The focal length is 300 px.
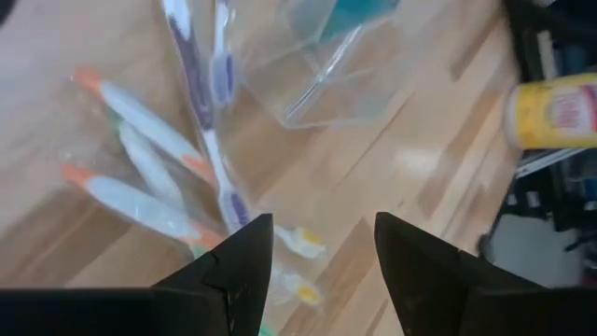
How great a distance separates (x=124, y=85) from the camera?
154 mm

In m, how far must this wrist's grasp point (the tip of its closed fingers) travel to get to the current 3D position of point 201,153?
0.103

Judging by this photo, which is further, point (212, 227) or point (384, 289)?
point (384, 289)

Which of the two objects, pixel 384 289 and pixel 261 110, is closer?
pixel 261 110

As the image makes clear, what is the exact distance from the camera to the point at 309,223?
0.772ft

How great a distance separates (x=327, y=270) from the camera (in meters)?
0.249

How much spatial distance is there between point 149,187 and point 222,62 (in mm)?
86

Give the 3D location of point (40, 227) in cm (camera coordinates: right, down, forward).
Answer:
(-11.8, 2.6, 13.6)

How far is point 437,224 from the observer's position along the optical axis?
35.9 centimetres

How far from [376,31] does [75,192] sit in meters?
0.264

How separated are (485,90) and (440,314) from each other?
459 millimetres

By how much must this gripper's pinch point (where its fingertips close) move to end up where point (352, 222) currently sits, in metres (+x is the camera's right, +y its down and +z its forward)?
(0.035, 0.026, 0.156)

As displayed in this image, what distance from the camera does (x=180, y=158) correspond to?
0.166 metres

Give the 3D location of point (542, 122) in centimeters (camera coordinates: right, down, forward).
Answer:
(36.2, -7.2, 44.7)

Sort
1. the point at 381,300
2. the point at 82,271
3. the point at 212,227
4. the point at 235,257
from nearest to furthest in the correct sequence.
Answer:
the point at 235,257 → the point at 82,271 → the point at 212,227 → the point at 381,300

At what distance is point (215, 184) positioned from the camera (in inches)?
7.23

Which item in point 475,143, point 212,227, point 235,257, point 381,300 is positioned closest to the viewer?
point 235,257

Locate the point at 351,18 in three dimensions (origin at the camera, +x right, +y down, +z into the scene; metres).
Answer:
(0.043, -0.131, 0.257)

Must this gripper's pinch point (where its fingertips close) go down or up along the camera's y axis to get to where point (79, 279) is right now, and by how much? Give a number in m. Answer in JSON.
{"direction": "down", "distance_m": 0.034}

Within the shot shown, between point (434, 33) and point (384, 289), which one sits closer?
point (384, 289)

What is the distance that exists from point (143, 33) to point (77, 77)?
0.130 feet

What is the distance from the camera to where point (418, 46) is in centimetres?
32.2

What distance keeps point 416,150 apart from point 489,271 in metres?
0.278

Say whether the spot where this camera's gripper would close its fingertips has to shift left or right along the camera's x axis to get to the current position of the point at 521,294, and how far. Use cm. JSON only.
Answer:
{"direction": "right", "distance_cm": 2.4}

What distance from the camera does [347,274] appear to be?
0.865 ft

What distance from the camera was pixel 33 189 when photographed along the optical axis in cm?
13.4

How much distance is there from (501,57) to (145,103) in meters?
0.518
